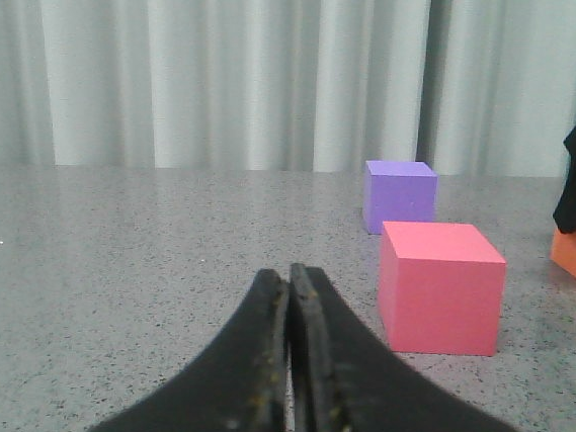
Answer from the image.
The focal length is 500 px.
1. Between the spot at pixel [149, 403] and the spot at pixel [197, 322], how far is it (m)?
Roughly 0.271 m
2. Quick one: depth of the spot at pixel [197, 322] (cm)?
Roughly 32.7 cm
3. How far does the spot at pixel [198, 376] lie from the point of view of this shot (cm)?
Roughly 7.2 cm
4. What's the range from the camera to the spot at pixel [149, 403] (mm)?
Roughly 64 mm
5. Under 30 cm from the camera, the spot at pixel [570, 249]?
No
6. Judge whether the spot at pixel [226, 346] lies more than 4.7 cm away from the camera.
Yes
